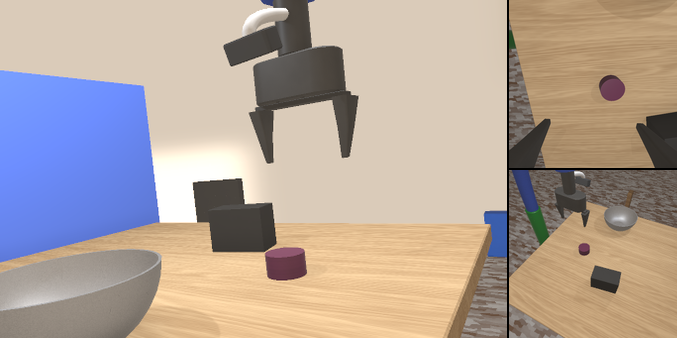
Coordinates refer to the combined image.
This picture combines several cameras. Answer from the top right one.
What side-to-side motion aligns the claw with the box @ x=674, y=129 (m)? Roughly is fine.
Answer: Something like 0.18 meters to the right.
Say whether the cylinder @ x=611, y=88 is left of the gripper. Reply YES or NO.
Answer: NO.
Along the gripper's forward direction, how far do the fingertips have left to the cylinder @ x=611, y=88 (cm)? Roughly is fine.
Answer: 12 centimeters more.
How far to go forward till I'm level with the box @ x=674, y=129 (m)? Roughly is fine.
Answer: The box @ x=674, y=129 is 0.10 meters ahead.
